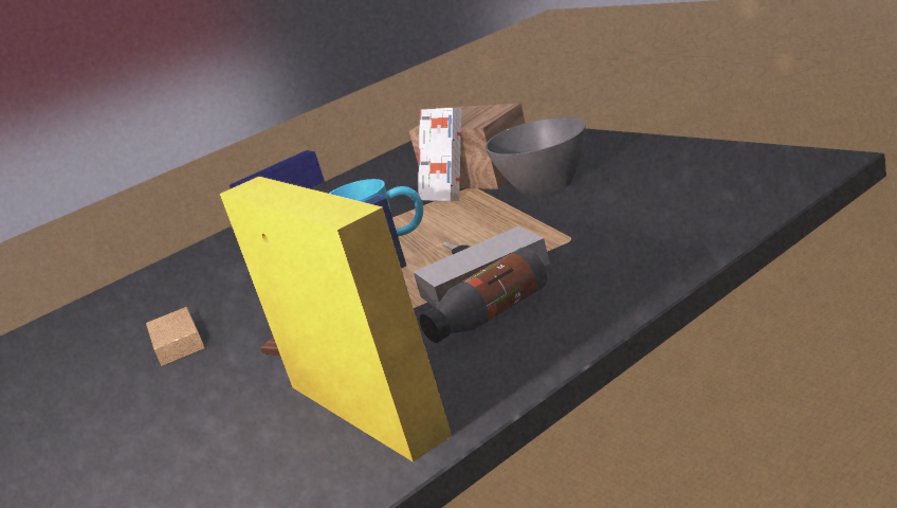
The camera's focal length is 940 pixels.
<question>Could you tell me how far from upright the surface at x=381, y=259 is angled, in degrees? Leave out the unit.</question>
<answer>0</answer>
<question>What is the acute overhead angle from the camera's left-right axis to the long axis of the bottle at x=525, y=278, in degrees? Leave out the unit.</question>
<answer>38</answer>
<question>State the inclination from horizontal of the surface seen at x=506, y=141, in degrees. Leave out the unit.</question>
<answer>74</answer>
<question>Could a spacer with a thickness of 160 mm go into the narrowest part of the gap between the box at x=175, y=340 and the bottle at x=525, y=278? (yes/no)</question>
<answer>yes</answer>
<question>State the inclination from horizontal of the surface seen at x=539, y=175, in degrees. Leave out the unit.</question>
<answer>64</answer>
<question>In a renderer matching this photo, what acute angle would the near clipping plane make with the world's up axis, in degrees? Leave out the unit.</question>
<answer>23</answer>
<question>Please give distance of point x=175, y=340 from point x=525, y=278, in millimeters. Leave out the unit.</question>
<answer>383</answer>
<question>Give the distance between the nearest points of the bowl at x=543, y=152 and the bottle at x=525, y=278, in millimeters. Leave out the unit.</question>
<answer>210</answer>
